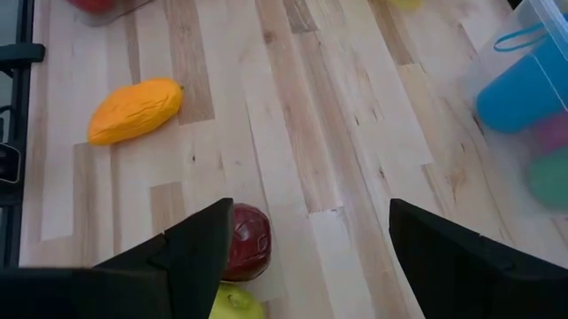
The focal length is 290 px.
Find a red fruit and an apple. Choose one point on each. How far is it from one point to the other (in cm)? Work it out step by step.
Red fruit: at (251, 244), depth ~ 26.1 cm
Apple: at (235, 304), depth ~ 25.7 cm
Offset in the image plane ~ 5.5 cm
Depth offset = 26.1 - 25.7 = 0.4 cm
Total distance = sqrt(offset in the image plane**2 + depth offset**2) = sqrt(5.5**2 + 0.4**2) = 5.5 cm
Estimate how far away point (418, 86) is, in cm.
40.5
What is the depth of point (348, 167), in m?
0.361
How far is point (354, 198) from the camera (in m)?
0.348
